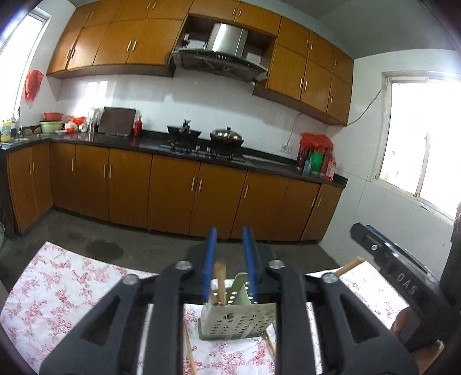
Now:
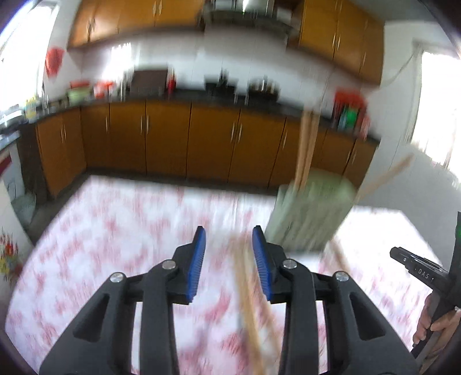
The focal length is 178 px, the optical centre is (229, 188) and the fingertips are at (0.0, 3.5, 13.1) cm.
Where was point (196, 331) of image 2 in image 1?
out of view
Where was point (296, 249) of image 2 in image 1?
[231, 338]
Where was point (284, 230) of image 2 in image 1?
[211, 329]
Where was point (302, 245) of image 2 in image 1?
[236, 334]
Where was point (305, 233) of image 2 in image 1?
[235, 328]
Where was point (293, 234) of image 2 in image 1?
[221, 330]
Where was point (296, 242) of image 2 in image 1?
[229, 333]
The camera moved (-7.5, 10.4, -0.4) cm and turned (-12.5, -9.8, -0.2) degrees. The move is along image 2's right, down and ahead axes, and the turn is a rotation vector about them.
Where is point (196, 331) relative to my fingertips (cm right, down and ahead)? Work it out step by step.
Match in image 1: out of view, so can't triangulate
Depth by eye ≈ 17.2 cm
Right of the camera ≈ -4.3 cm
Down from the camera ≈ 18.6 cm
Offset = (right, down, depth) - fingertips = (-4.3, 18.6, 17.2) - (0.0, 3.5, 13.1) = (-4.3, 15.1, 4.1) cm
Between the fingers? no
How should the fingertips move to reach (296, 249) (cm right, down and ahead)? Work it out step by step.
Match in image 1: (231, 338)
Lens distortion: too large to triangulate
Depth by eye ≈ 29.6 cm
Right of the camera ≈ 12.4 cm
Down from the camera ≈ 11.3 cm
Offset = (right, down, depth) - fingertips = (12.4, 11.3, 29.6) - (0.0, 3.5, 13.1) = (12.4, 7.8, 16.5) cm
Between the fingers? no
